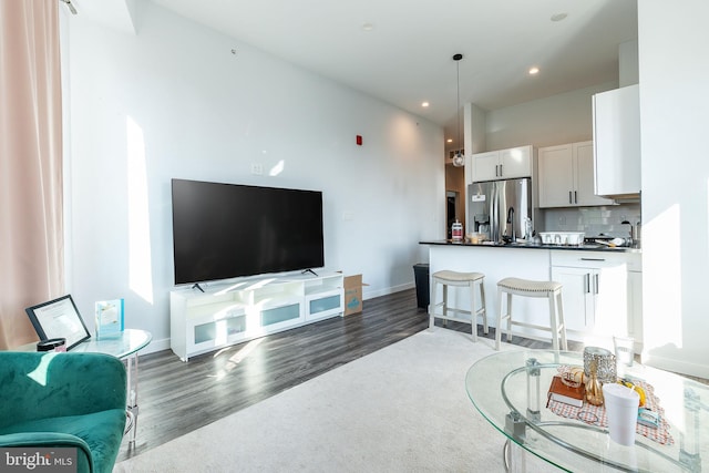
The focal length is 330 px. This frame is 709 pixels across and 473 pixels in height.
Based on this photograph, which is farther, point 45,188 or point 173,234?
point 173,234

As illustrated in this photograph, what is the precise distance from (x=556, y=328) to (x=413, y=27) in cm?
326

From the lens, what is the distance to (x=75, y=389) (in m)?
1.25

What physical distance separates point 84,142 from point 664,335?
4.93m

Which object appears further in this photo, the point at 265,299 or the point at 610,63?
the point at 610,63

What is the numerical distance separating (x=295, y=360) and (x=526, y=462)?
181 cm

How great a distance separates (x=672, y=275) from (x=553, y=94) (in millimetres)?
4030

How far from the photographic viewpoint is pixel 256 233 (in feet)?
11.5

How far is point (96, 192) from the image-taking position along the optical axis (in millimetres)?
2736

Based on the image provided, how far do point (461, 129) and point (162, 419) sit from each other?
7.06 meters

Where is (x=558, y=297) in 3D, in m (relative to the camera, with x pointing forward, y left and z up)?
(2.90, -1.82, -0.54)

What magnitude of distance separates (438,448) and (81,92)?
3.62 metres

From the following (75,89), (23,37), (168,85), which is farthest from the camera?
(168,85)

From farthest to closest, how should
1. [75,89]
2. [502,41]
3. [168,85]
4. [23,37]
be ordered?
1. [502,41]
2. [168,85]
3. [75,89]
4. [23,37]

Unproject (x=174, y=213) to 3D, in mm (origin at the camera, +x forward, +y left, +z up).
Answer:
(2949, 1631, 211)

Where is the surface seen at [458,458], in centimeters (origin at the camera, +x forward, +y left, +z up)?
(159, -51, -108)

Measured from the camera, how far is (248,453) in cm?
164

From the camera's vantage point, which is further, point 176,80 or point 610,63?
point 610,63

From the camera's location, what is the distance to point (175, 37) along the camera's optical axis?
125 inches

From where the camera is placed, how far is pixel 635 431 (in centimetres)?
110

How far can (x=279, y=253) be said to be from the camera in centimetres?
374

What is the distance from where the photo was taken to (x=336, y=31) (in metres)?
3.51

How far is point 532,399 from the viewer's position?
1.41 metres
